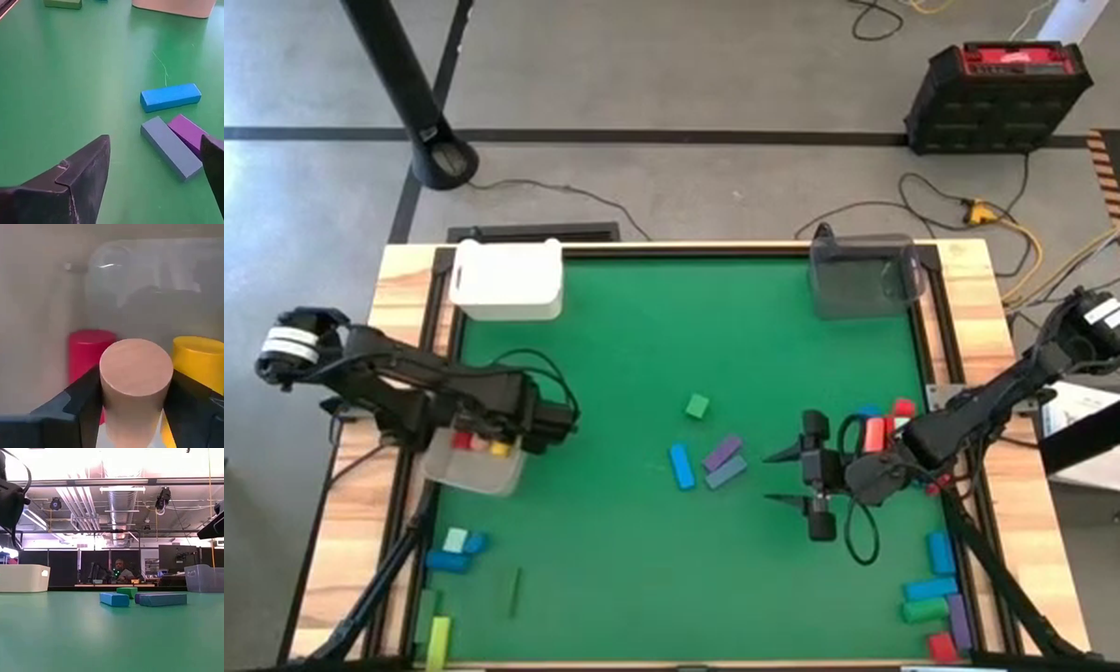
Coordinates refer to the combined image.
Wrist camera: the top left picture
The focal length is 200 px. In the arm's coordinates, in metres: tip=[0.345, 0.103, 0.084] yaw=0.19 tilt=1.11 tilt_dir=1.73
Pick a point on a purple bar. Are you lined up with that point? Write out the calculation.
Purple bar: at (190, 132)
Where the gripper would land if it went straight down: (148, 205)
Error right in the image: about 0.045 m
Error up in the image: about 0.071 m
Image right, in the arm's axes = (cos(yaw), sin(yaw)) = (cos(0.19), sin(0.19)) = (0.982, 0.189)
Image up, in the arm's axes = (-sin(yaw), cos(yaw)) = (-0.189, 0.982)
Move = error right * image right + error up * image up = 0.045 * (0.982, 0.189) + 0.071 * (-0.189, 0.982) = (0.031, 0.078) m
Goal = tip + move = (0.345, 0.103) + (0.031, 0.078) = (0.376, 0.181) m
Length of the move = sqrt(0.031^2 + 0.078^2) = 0.084 m
Lined up (within 0.02 m)? 0.084 >= 0.02, so no
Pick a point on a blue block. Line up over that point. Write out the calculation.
Blue block: at (170, 97)
Where the gripper would land if it went straight down: (148, 205)
Error right in the image: about 0.029 m
Error up in the image: about 0.124 m
Image right, in the arm's axes = (cos(yaw), sin(yaw)) = (cos(0.19), sin(0.19)) = (0.982, 0.189)
Image up, in the arm's axes = (-sin(yaw), cos(yaw)) = (-0.189, 0.982)
Move = error right * image right + error up * image up = 0.029 * (0.982, 0.189) + 0.124 * (-0.189, 0.982) = (0.005, 0.127) m
Goal = tip + move = (0.345, 0.103) + (0.005, 0.127) = (0.350, 0.230) m
Length of the move = sqrt(0.005^2 + 0.127^2) = 0.127 m
Lined up before moving (within 0.02 m)? 0.127 >= 0.02, so no
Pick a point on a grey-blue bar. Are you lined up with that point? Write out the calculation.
Grey-blue bar: at (174, 154)
Where the gripper would land if it went straight down: (148, 205)
Error right in the image: about 0.026 m
Error up in the image: about 0.044 m
Image right, in the arm's axes = (cos(yaw), sin(yaw)) = (cos(0.19), sin(0.19)) = (0.982, 0.189)
Image up, in the arm's axes = (-sin(yaw), cos(yaw)) = (-0.189, 0.982)
Move = error right * image right + error up * image up = 0.026 * (0.982, 0.189) + 0.044 * (-0.189, 0.982) = (0.017, 0.048) m
Goal = tip + move = (0.345, 0.103) + (0.017, 0.048) = (0.362, 0.151) m
Length of the move = sqrt(0.017^2 + 0.048^2) = 0.051 m
Lined up (within 0.02 m)? 0.051 >= 0.02, so no
